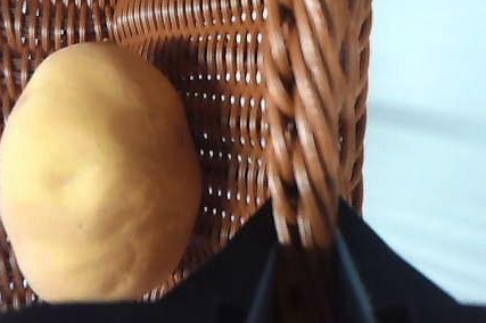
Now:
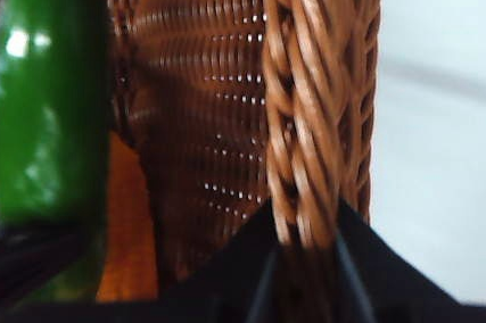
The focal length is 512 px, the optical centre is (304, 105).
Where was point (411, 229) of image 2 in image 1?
hidden
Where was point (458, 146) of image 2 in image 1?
hidden
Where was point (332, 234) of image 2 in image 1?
on the gripper
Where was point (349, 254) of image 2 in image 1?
on the gripper
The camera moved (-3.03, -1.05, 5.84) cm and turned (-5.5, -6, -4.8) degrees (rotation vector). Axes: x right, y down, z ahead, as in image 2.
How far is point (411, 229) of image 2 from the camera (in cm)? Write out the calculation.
Same point in image 1: hidden, so can't triangulate
Estimated depth: about 28.3 cm
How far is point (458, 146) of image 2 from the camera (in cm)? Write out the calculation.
Same point in image 1: hidden, so can't triangulate
Estimated depth: about 27.3 cm
